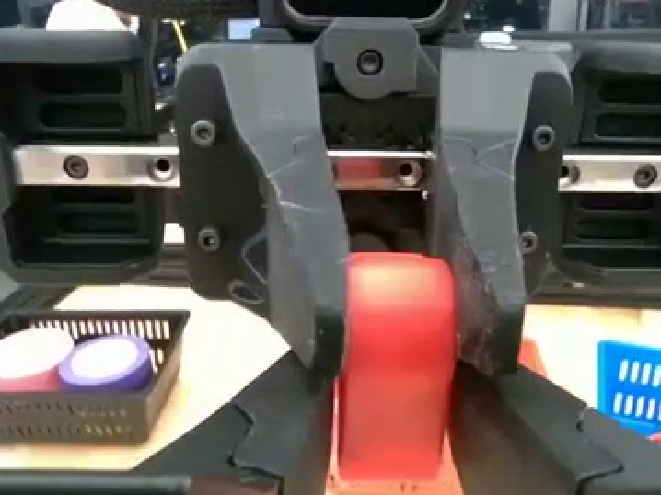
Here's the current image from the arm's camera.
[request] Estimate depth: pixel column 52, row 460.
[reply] I'd say 0.400 meters.
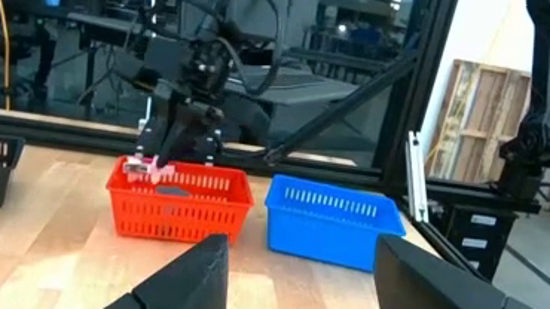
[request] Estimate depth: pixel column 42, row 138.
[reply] I'd say 0.727 meters.
